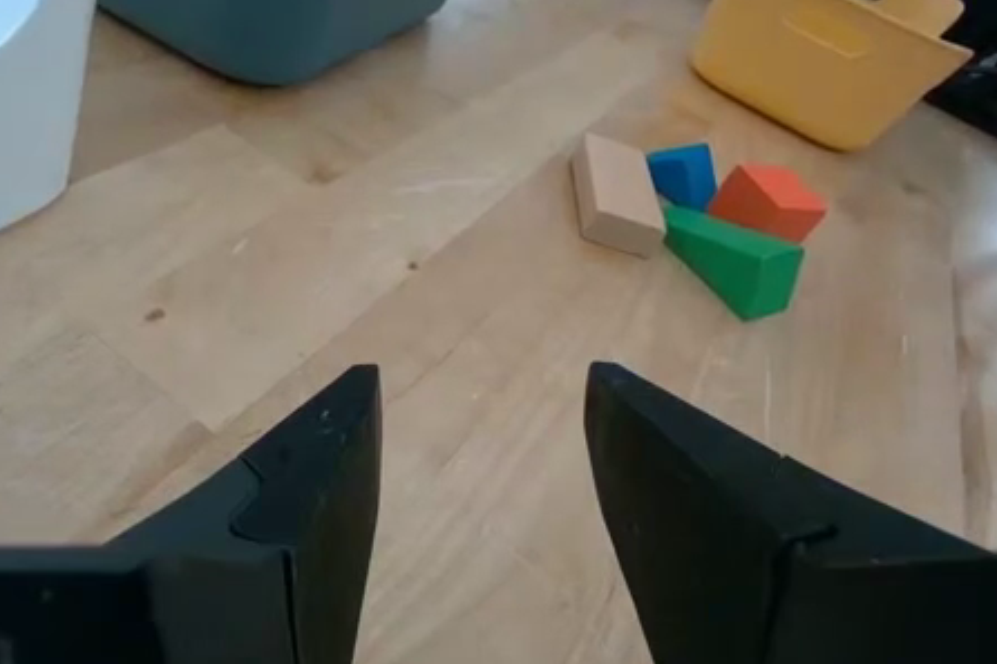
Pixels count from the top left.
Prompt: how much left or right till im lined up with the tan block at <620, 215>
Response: Roughly 6.8 centimetres to the right.

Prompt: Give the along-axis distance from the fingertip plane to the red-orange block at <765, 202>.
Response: 18.8 centimetres forward.

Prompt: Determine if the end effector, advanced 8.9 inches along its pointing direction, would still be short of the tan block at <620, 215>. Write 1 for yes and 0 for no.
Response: 0

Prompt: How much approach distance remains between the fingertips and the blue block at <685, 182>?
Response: Approximately 21.6 centimetres.

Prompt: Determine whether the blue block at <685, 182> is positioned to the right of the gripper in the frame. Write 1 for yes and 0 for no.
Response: 1

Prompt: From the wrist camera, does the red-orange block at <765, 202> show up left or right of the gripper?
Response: It's right for the red-orange block at <765, 202>.

